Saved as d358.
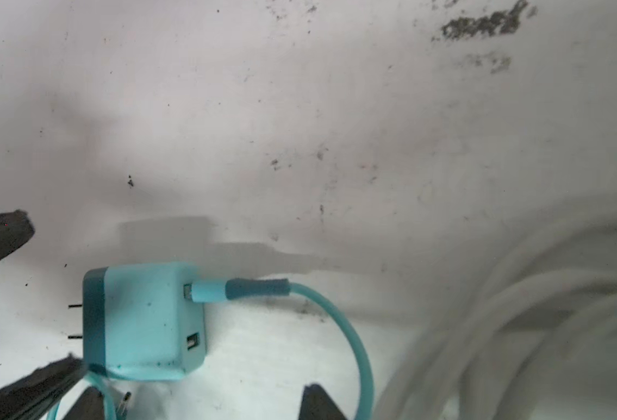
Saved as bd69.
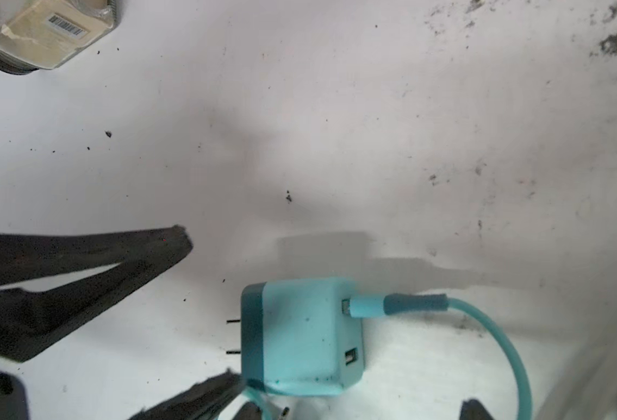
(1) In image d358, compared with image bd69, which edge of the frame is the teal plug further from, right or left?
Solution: right
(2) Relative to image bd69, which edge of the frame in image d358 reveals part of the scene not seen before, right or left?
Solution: right
